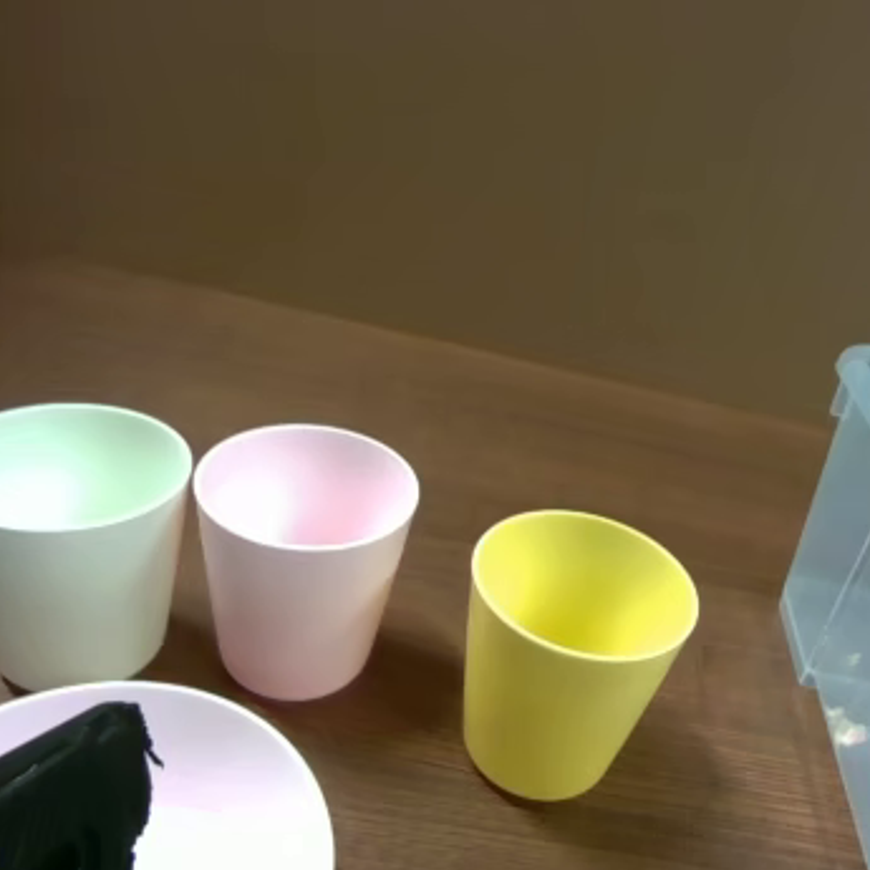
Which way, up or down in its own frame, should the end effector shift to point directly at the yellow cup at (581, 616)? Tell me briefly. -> Move the gripper down.
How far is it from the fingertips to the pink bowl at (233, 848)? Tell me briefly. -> 184 mm.
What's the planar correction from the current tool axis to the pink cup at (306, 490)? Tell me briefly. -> Shift 95 mm to the left and 82 mm down.
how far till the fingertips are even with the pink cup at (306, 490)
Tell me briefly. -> It's 212 mm.
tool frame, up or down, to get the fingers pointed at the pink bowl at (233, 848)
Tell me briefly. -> Move the gripper down.
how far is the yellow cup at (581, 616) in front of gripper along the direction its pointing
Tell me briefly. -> About 188 mm, forward only.
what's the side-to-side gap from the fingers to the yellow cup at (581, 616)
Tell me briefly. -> It comes to 13 mm to the right.
